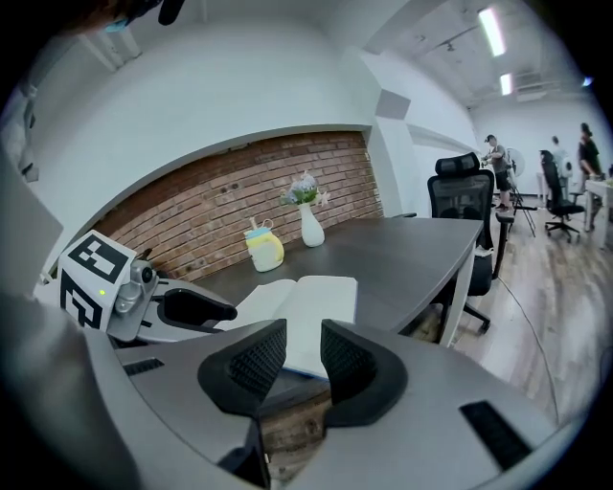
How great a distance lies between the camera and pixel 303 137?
0.870 meters

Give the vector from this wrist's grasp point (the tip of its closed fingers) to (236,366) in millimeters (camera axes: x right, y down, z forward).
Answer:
(-24, 0, -55)

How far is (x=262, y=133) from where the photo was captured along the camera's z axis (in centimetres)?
69.0

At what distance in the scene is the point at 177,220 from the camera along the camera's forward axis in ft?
2.311

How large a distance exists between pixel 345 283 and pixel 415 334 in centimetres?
95.2

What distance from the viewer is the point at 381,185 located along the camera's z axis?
1.083 meters

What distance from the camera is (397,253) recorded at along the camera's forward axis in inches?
14.20

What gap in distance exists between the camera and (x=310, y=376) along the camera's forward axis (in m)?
0.146

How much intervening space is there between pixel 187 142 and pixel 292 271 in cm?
88.2

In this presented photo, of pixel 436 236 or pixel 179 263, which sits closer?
pixel 436 236

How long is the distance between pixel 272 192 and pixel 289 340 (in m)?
0.860

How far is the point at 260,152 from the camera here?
31.60 inches

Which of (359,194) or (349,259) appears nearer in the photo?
(349,259)

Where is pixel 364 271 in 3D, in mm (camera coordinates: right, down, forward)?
(151, 55, 338)

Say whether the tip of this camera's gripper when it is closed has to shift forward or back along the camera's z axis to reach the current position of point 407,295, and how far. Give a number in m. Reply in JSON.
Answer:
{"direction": "forward", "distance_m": 0.108}

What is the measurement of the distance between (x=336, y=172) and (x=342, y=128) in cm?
35.3

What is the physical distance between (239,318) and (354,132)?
146.4 centimetres

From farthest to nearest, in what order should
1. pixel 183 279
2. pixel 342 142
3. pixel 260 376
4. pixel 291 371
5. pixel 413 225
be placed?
pixel 342 142, pixel 183 279, pixel 413 225, pixel 291 371, pixel 260 376

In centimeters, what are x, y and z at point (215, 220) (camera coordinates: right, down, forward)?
(-52.9, -17.4, 78.7)

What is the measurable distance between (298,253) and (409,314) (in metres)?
0.522

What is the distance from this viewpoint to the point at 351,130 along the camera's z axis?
92.6 centimetres

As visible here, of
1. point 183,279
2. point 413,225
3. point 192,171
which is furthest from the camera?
point 183,279

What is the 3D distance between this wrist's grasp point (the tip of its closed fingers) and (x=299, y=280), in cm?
25.6

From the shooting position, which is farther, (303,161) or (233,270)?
(303,161)

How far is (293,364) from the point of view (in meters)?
0.154

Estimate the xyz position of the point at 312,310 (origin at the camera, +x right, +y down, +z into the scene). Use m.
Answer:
(0.017, 0.109, 0.244)

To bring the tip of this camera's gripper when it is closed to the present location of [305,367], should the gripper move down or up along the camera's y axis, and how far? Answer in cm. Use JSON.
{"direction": "down", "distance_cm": 9.2}
